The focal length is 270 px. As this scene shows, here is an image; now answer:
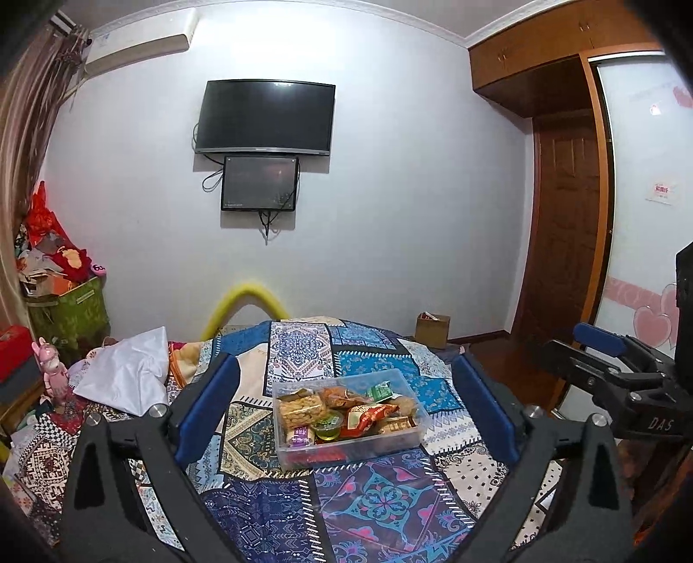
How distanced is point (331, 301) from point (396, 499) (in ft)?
4.366

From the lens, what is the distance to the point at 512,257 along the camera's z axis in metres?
1.956

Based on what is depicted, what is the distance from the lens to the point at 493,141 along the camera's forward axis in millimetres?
1632

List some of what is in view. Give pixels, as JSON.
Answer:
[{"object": "patchwork bedspread", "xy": [377, 510]}, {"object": "clear snack box", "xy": [346, 422]}]

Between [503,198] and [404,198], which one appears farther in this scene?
[503,198]

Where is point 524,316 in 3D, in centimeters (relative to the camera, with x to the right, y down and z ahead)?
(153.0, 31.8, 191.4)

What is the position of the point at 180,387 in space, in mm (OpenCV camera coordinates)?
(-556, 359, 711)

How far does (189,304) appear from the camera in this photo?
1348 millimetres

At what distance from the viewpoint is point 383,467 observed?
1.163 ft

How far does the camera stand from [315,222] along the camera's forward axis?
4.750 ft

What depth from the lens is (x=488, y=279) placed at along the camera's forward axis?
192.8cm

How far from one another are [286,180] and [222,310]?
0.800 metres

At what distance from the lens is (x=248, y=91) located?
107.5 cm

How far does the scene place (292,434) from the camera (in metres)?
0.368

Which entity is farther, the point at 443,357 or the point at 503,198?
the point at 503,198

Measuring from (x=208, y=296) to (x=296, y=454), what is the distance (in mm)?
1276

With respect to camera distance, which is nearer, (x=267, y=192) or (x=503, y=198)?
(x=267, y=192)

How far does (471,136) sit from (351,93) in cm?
91.0
